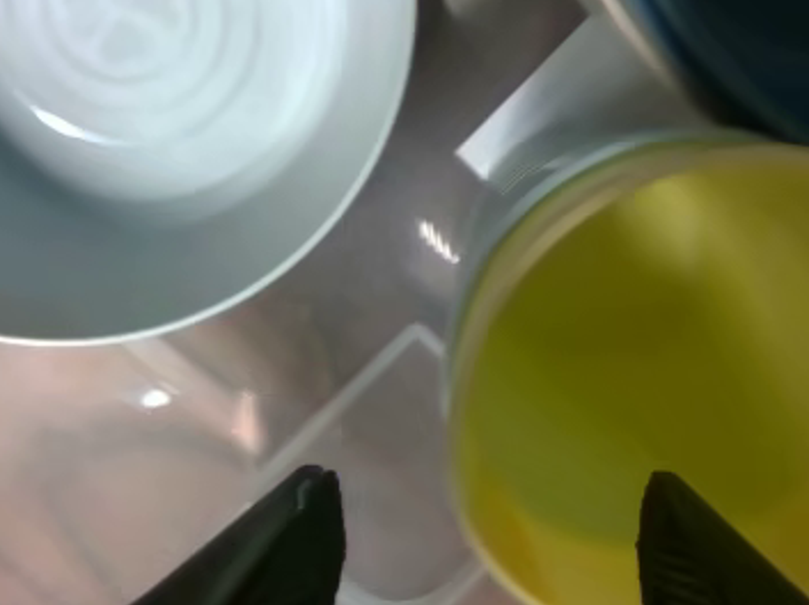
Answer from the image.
The fingertips would draw level with the yellow bowl at (679,315) after a forward move of 10.5 cm.
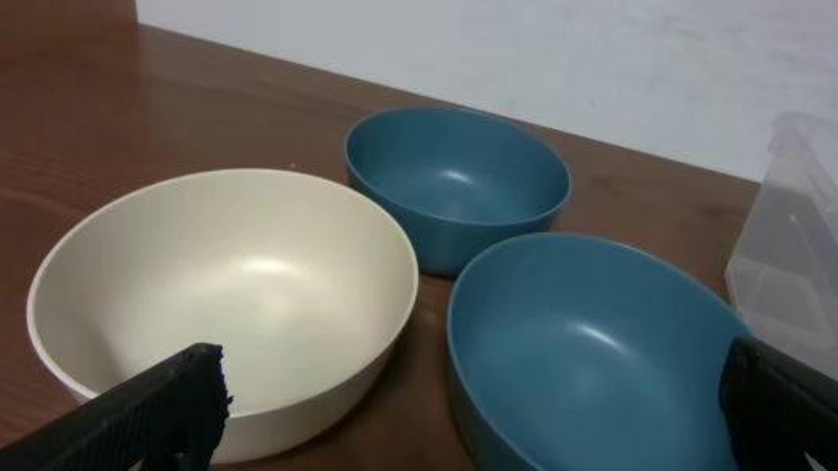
The fingertips would draw level with the white bowl at (252,260) after a forward move of 20.0 cm.
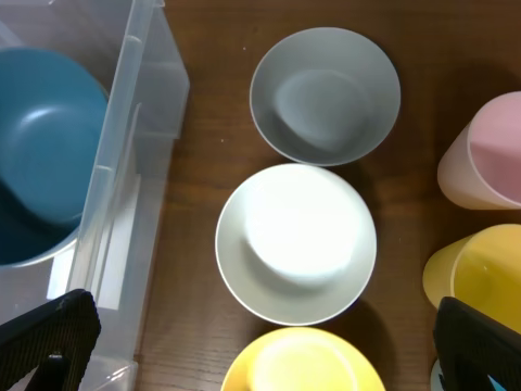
The fingertips would draw level with the yellow bowl at (299,358) after a forward move of 13.4 cm.
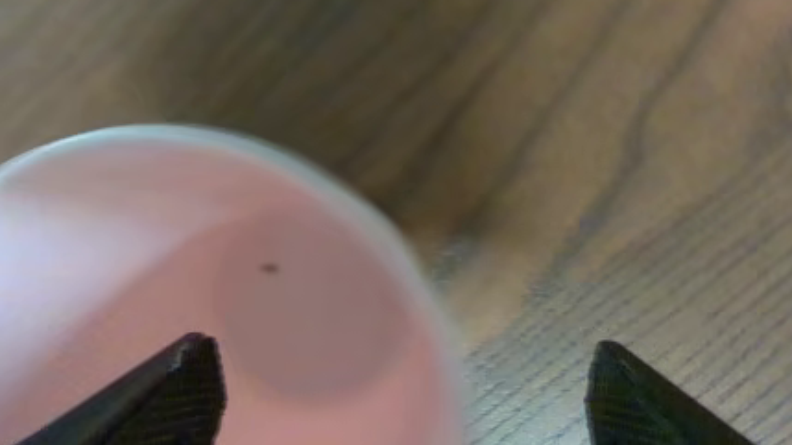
The fingertips would draw level with the pink cup at (311,294) after a forward move of 5.7 cm.
